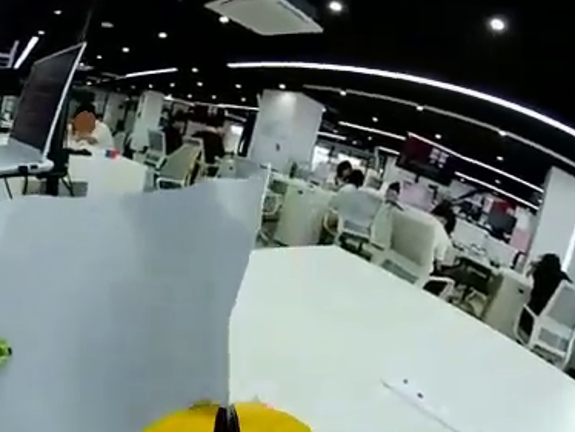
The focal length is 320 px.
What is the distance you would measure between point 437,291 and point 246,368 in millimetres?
2281

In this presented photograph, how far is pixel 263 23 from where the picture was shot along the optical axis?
3.221 m

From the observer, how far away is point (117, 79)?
472.6cm

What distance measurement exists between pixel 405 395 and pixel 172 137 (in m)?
4.630

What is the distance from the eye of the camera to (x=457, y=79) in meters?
3.509

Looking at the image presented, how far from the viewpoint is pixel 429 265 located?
210.6cm

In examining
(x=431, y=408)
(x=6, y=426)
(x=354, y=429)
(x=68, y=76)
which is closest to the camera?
(x=6, y=426)

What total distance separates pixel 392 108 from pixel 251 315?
5497 millimetres

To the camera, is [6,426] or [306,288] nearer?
[6,426]

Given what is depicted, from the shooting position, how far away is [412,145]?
2793 millimetres

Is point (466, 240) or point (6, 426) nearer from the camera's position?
point (6, 426)

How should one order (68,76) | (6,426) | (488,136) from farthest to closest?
(488,136), (68,76), (6,426)

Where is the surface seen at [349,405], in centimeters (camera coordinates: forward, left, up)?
(33.2, -8.3, -21.7)

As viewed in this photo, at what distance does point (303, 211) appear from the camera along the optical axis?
3817 mm

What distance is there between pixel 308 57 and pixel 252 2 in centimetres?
189.8

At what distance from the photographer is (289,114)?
16.525 ft

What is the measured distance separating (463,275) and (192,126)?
13.685 ft

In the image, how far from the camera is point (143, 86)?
500.6 cm

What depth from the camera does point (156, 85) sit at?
502.5 centimetres

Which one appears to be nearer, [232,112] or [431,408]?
[431,408]

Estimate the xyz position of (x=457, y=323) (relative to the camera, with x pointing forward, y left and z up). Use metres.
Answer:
(0.730, -0.456, -0.256)

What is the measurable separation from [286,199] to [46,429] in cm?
374.9

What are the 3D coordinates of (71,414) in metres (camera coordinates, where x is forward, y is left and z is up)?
(0.149, 0.140, -0.131)
